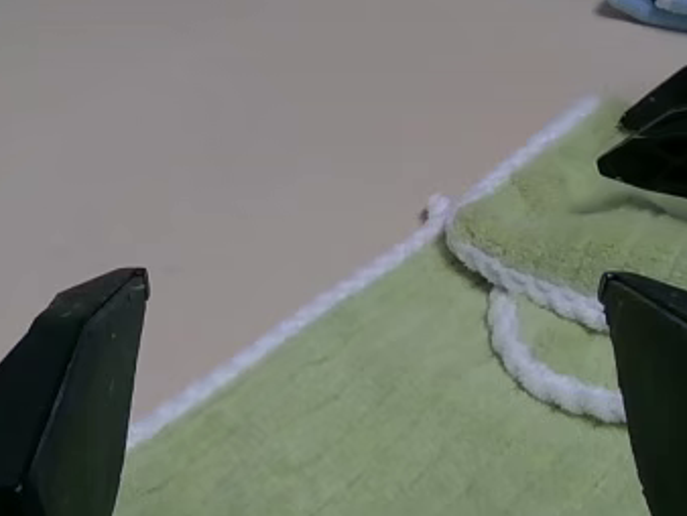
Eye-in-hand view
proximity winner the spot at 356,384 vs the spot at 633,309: spot at 633,309
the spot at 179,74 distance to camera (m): 0.457
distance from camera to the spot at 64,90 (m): 0.448
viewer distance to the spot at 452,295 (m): 0.298
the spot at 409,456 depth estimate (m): 0.246
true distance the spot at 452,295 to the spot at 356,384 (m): 0.055
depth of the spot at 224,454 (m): 0.247
